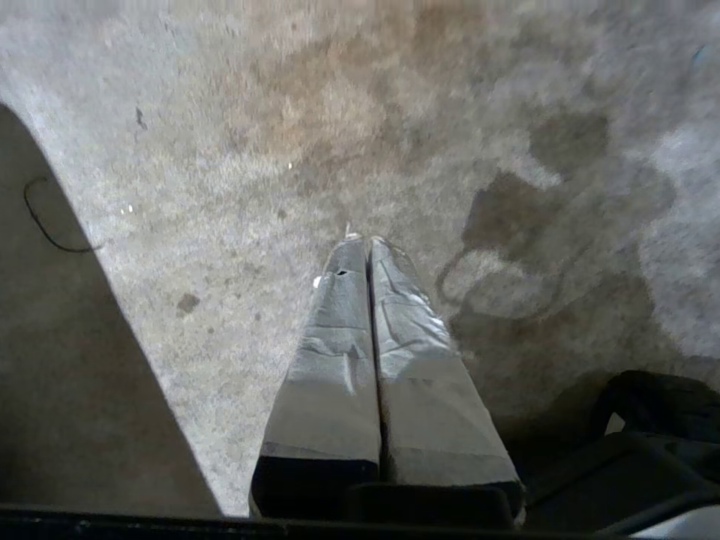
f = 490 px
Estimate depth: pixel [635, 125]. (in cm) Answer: 49 centimetres
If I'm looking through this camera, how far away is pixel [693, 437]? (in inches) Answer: 16 inches
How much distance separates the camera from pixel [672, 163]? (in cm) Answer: 50 centimetres
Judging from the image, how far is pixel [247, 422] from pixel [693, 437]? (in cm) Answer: 42 centimetres
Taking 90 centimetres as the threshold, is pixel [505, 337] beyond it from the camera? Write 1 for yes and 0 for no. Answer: 0
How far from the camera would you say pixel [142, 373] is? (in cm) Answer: 51 centimetres
